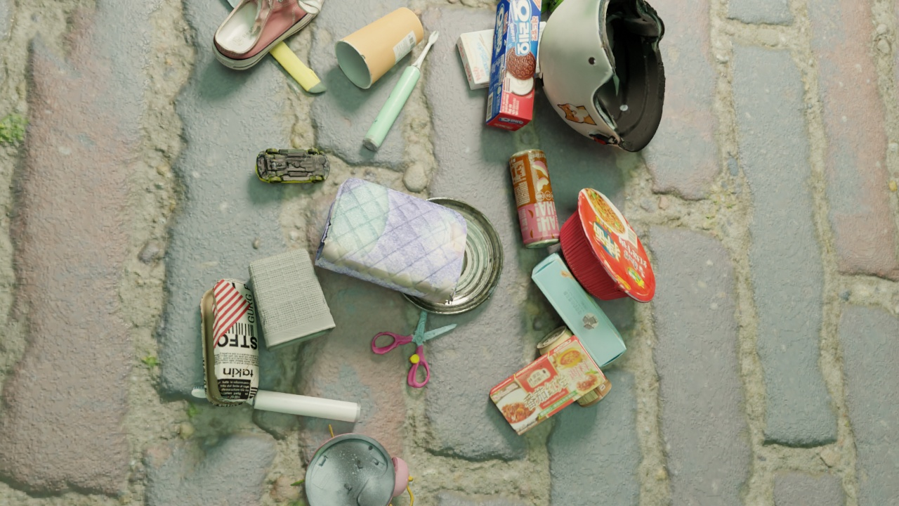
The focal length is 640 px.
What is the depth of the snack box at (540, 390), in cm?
93.3
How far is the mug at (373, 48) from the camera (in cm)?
96.3
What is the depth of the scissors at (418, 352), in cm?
93.2
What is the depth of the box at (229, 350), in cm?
84.7
